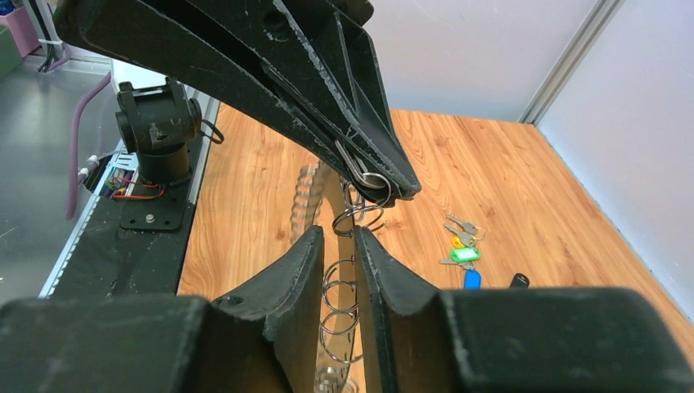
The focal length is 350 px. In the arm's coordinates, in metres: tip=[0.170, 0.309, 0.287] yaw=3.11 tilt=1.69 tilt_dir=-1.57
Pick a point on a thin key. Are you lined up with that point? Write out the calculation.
Thin key: at (468, 241)
Going straight down, the gripper lands: below the picture
Offset right in the picture ≈ 0.253 m
Offset up in the picture ≈ 0.244 m
Picture right, in the arm's axes = (cos(yaw), sin(yaw)) = (cos(3.11), sin(3.11)) = (-1.000, 0.032)
Picture up, in the arm's axes = (-sin(yaw), cos(yaw)) = (-0.032, -1.000)
Move = offset right * picture right + offset up * picture up = 0.253 * (-1.000, 0.032) + 0.244 * (-0.032, -1.000) = (-0.261, -0.236) m
Target = tip + move = (0.170, 0.309) + (-0.261, -0.236) = (-0.091, 0.073) m
Length of the move = sqrt((-0.261)^2 + (-0.236)^2) = 0.352 m
Lined up (within 0.02 m)? 0.352 >= 0.02, so no
